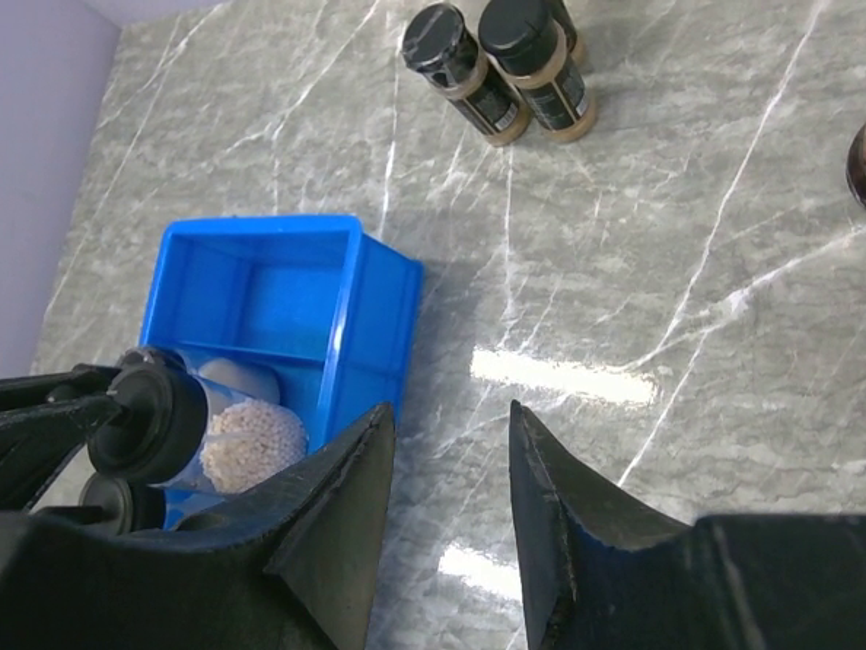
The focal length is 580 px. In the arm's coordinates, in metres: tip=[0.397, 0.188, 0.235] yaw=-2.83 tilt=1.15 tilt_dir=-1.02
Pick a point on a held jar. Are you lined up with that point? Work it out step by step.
Held jar: at (226, 435)
Where the gripper would land if lowered straight down: (639, 450)
Error right in the image ~ -0.195 m
Error up in the image ~ 0.006 m
Image right, in the arm's axes = (cos(yaw), sin(yaw)) = (cos(-2.83), sin(-2.83)) = (-0.952, -0.307)
Image up, in the arm's axes = (-sin(yaw), cos(yaw)) = (0.307, -0.952)
Move = error right * image right + error up * image up = -0.195 * (-0.952, -0.307) + 0.006 * (0.307, -0.952) = (0.187, 0.054) m
New position = tip + move = (0.397, 0.188) + (0.187, 0.054) = (0.584, 0.242) m
Length of the move = sqrt(0.187**2 + 0.054**2) = 0.195 m
Lined up (within 0.02 m)? 0.195 >= 0.02, so no
